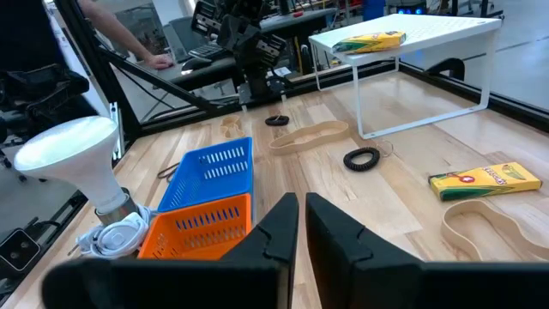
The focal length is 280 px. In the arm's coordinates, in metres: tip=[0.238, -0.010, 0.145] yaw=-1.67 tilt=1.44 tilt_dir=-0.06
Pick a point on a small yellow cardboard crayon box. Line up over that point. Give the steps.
Small yellow cardboard crayon box: pixel (502, 178)
Going straight down, the gripper lands: below the picture
Error right in the picture ≈ 0.209 m
Error up in the picture ≈ 0.171 m
Picture right, in the arm's axes = (cos(yaw), sin(yaw)) = (cos(-1.67), sin(-1.67)) = (-0.099, -0.995)
Picture up, in the arm's axes = (-sin(yaw), cos(yaw)) = (0.995, -0.099)
Move = error right * picture right + error up * picture up = 0.209 * (-0.099, -0.995) + 0.171 * (0.995, -0.099) = (0.149, -0.225) m
New position = tip + move = (0.238, -0.010) + (0.149, -0.225) = (0.387, -0.235) m
Distance to move = sqrt(0.149^2 + (-0.225)^2) = 0.270 m
Already lined up (within 0.02 m)? 0.270 >= 0.02, so no
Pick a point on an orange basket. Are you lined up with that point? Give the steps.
Orange basket: pixel (195, 232)
Going straight down, the gripper lands: below the picture
Error right in the picture ≈ -0.141 m
Error up in the picture ≈ 0.158 m
Picture right, in the arm's axes = (cos(yaw), sin(yaw)) = (cos(-1.67), sin(-1.67)) = (-0.099, -0.995)
Picture up, in the arm's axes = (-sin(yaw), cos(yaw)) = (0.995, -0.099)
Move = error right * picture right + error up * picture up = -0.141 * (-0.099, -0.995) + 0.158 * (0.995, -0.099) = (0.171, 0.125) m
New position = tip + move = (0.238, -0.010) + (0.171, 0.125) = (0.409, 0.115) m
Distance to move = sqrt(0.171^2 + 0.125^2) = 0.212 m
Lined up (within 0.02 m)? 0.212 >= 0.02, so no
